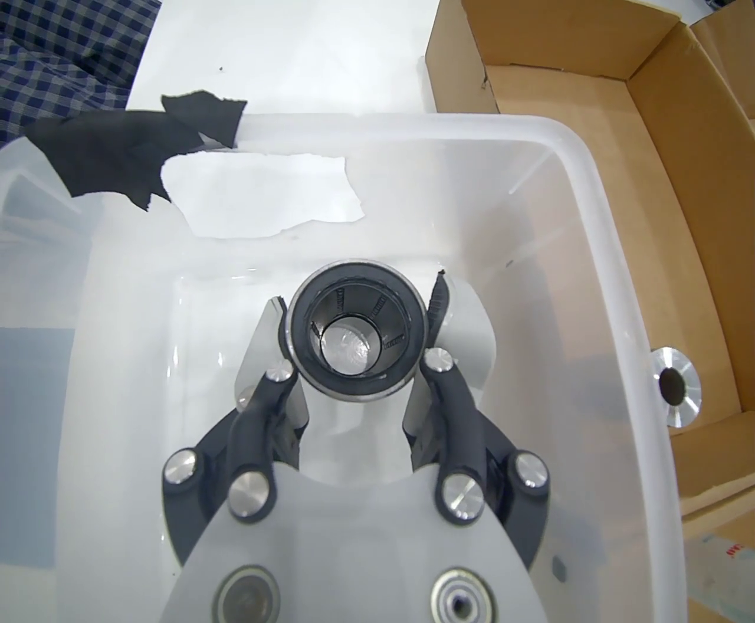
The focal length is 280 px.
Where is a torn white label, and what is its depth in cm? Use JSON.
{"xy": [266, 193], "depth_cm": 10.9}
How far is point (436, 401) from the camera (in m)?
0.080
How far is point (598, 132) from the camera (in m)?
0.223
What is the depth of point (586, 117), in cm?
22.6
